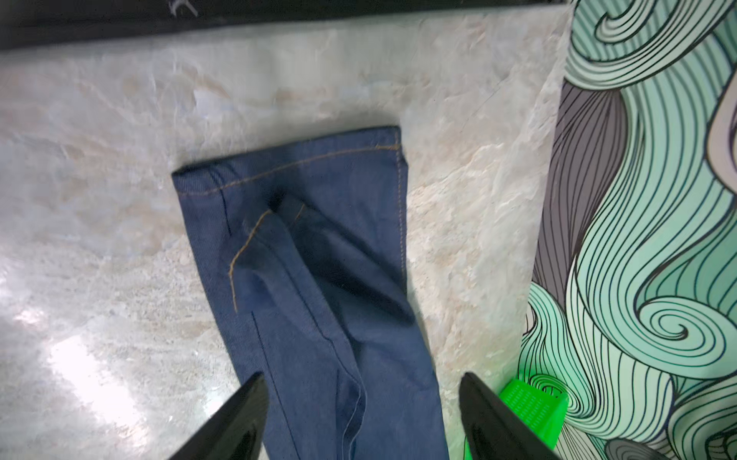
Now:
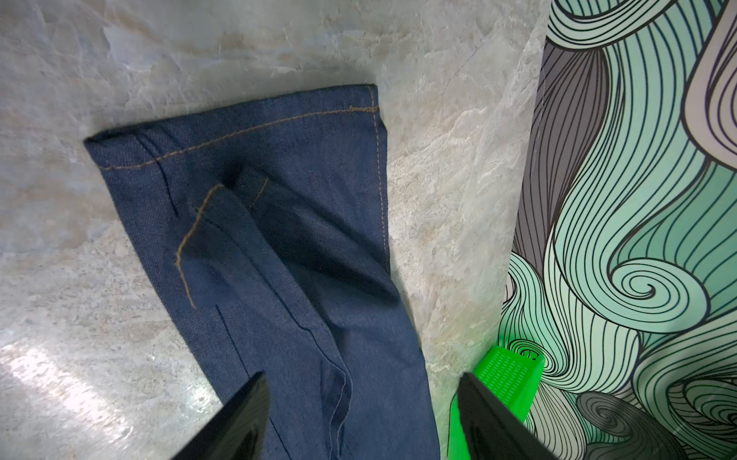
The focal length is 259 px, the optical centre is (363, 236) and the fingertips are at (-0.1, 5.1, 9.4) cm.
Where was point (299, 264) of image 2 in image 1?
[325, 280]
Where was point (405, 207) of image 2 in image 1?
[423, 233]
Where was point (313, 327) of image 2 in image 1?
[335, 337]
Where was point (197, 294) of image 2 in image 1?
[241, 299]
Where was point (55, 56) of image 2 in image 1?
[159, 111]
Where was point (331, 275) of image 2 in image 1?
[351, 291]
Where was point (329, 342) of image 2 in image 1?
[348, 353]
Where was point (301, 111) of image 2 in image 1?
[335, 149]
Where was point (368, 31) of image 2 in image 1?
[395, 81]
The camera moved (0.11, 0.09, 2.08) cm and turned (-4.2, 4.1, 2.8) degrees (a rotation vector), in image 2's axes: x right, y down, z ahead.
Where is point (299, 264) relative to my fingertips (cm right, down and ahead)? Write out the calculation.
In image 1: (325, 280)
Lens distortion: small
Corrected for the turn = (325, 280) rotated by (4.2, -4.1, -2.8) degrees = (308, 263)
Parallax in x = 308 - 299 = 9 px, too small to triangulate
Depth by eye ~ 18.0 cm
Right of the camera ~ -4.4 cm
Down from the camera ~ 1.8 cm
From the fingertips = (right, down, depth) - fingertips = (-4.4, 1.8, 18.0) - (-0.1, 5.1, 9.4) = (-4.3, -3.3, 8.6) cm
Between the fingers? no
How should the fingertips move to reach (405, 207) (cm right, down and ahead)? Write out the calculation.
In image 1: (423, 233)
Lens distortion: small
Corrected for the turn = (423, 233) rotated by (4.2, -4.1, -2.8) degrees = (403, 212)
Parallax in y = 212 - 207 = 5 px, too small to triangulate
Depth by eye ~ 25.7 cm
Right of the camera ~ 4.2 cm
Down from the camera ~ -2.7 cm
From the fingertips = (right, down, depth) - fingertips = (4.2, -2.7, 25.7) - (-0.1, 5.1, 9.4) = (4.3, -7.8, 16.3) cm
Between the fingers? no
